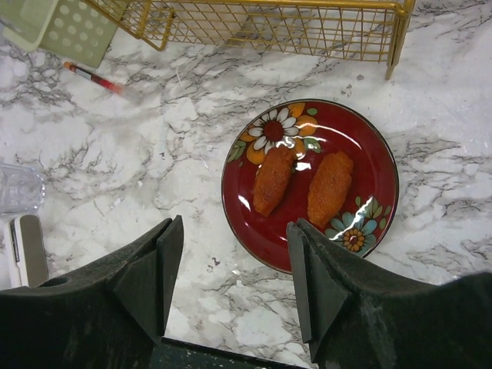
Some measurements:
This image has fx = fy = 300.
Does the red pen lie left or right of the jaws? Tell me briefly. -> My answer: left.
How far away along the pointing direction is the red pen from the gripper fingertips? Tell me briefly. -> 26 centimeters.
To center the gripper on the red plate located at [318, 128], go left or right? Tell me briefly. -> Should be right.
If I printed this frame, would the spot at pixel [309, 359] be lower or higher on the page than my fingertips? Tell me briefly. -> The spot at pixel [309, 359] is lower in the frame.
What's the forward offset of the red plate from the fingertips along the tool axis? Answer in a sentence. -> The red plate is 14 centimeters ahead.
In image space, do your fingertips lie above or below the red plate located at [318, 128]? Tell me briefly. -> The fingertips appear below the red plate located at [318, 128] in the photo.
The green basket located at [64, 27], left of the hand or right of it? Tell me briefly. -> Left, as far as I can tell.
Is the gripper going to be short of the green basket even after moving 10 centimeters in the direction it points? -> yes
